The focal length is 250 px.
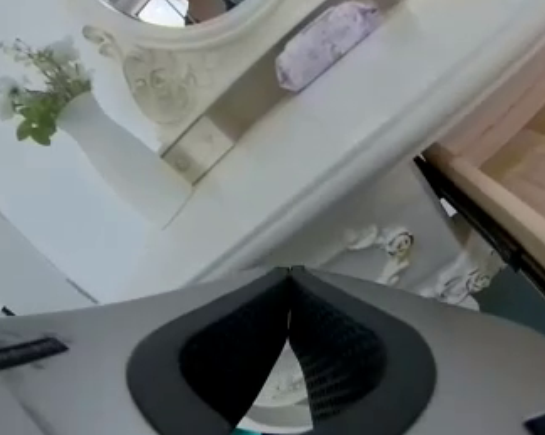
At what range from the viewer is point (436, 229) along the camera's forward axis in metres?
0.180

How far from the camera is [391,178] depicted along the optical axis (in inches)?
6.09

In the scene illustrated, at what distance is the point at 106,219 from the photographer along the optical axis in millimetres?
699

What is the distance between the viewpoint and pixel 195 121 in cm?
39.5

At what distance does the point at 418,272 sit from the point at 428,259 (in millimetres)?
16

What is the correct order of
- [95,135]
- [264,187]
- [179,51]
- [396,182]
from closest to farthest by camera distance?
[396,182]
[264,187]
[95,135]
[179,51]

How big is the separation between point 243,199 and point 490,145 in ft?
0.766

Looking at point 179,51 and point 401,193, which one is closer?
point 401,193

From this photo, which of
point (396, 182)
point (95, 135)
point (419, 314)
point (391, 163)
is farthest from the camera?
point (95, 135)

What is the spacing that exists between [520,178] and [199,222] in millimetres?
309

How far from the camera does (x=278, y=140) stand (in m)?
0.258

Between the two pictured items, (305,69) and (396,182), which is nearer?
(396,182)

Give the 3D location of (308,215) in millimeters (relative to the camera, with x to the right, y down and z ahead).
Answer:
(21, -1, 152)

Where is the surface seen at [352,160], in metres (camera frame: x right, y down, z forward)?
(0.045, -0.031, 0.136)

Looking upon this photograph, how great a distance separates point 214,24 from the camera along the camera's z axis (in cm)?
37.8

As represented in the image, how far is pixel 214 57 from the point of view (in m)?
0.422

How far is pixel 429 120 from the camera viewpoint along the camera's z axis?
4.50 inches

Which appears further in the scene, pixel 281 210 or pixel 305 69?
pixel 305 69

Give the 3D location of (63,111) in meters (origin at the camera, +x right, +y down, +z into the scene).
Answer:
(-0.311, -0.131, 0.294)

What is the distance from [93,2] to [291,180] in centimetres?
58.2

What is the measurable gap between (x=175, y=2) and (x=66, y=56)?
24.4 cm

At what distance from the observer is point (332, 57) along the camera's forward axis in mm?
297

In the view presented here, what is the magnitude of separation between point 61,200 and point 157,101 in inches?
19.40
